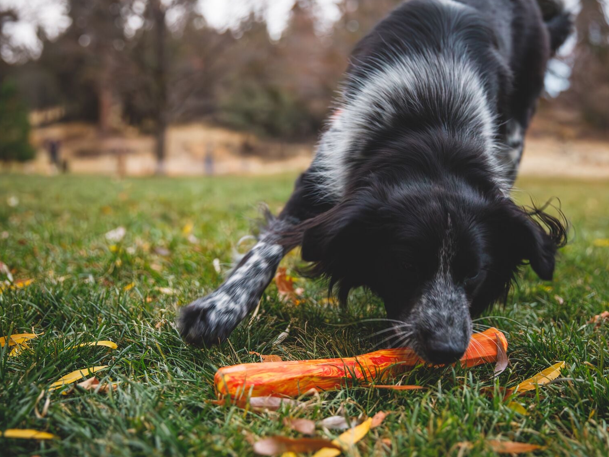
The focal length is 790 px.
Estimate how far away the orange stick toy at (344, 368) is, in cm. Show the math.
Endpoints: (214, 385), (508, 346)
Real size ~ 23.3 cm
Size in the image = sqrt((508 - 214)**2 + (385 - 346)**2) = 297 px
Depth = focal length * real size / size in the image = 790 * 23.3 / 297 = 62.0 cm
